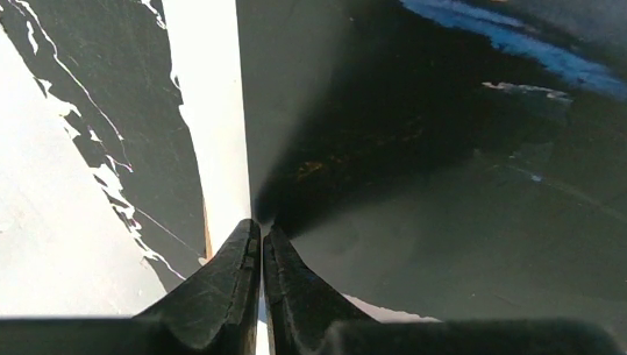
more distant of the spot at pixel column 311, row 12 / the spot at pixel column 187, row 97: the spot at pixel column 187, row 97
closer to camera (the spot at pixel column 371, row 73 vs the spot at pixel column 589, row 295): the spot at pixel column 371, row 73
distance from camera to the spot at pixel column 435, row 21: 8 cm
